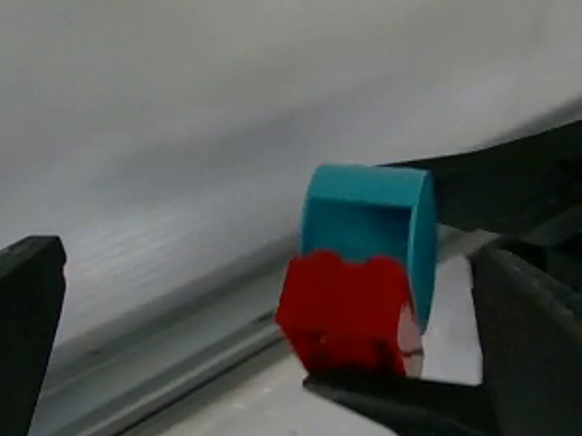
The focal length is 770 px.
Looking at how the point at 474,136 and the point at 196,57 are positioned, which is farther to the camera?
the point at 474,136

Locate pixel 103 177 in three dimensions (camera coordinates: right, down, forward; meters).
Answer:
(-0.087, -0.019, 0.354)

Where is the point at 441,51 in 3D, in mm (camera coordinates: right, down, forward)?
(98, -109, 490)

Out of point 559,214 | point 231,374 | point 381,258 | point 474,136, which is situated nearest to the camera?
point 381,258

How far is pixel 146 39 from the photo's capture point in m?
0.356

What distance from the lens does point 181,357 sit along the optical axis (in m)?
0.408

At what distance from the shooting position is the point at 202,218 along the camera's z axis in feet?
1.287

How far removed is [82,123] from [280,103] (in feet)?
0.375

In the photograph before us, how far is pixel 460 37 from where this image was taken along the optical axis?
0.501 m

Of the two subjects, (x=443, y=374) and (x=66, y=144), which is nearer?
(x=66, y=144)

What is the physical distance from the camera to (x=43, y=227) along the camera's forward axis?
339 millimetres

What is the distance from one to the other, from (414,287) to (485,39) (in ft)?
1.167

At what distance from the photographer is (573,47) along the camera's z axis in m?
0.588

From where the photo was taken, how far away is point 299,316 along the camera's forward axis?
19.9cm

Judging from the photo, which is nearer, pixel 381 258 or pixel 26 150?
pixel 381 258

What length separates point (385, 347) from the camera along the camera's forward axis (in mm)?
196

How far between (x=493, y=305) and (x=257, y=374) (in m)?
0.308

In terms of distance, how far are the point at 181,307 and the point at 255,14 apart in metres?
0.157

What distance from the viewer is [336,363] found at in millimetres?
216

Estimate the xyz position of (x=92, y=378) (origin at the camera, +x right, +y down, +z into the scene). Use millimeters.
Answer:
(-97, 78, 377)

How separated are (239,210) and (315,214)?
0.645ft

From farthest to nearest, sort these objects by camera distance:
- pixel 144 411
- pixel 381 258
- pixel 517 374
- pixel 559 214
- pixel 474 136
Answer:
pixel 474 136, pixel 144 411, pixel 559 214, pixel 381 258, pixel 517 374

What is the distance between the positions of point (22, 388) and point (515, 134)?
0.483 m
